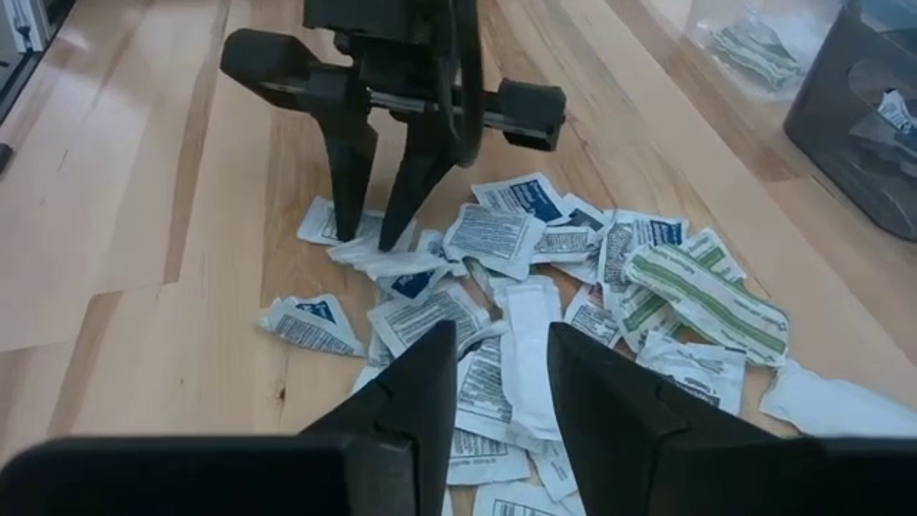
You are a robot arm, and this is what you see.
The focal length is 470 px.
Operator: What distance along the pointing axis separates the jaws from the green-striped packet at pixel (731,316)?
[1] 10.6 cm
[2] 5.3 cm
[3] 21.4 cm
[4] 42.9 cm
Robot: [1] 10.6 cm
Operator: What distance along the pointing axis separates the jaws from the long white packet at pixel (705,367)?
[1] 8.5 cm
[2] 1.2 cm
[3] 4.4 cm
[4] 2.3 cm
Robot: [1] 8.5 cm
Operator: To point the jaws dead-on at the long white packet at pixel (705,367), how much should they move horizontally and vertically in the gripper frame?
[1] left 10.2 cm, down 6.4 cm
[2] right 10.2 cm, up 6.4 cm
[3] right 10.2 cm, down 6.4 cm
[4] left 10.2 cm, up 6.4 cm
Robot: [3] right 10.2 cm, down 6.4 cm
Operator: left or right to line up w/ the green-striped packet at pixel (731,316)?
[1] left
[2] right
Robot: [2] right
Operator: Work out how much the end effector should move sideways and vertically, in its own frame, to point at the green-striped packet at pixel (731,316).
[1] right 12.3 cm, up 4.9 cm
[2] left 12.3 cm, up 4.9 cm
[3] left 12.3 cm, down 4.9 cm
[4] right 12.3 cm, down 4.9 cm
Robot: [4] right 12.3 cm, down 4.9 cm
